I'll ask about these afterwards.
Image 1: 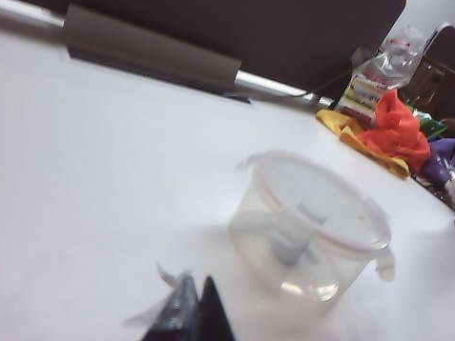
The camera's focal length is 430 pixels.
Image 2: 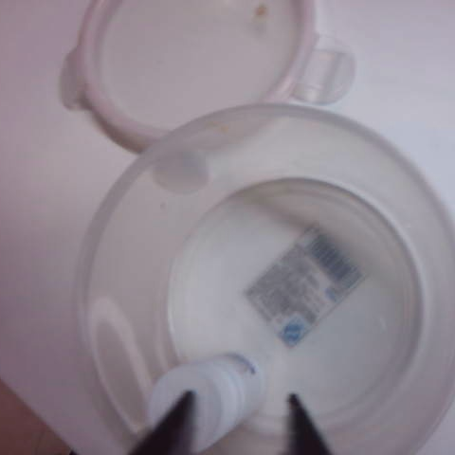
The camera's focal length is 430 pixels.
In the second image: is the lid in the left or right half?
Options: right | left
left
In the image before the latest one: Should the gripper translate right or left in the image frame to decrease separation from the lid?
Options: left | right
right
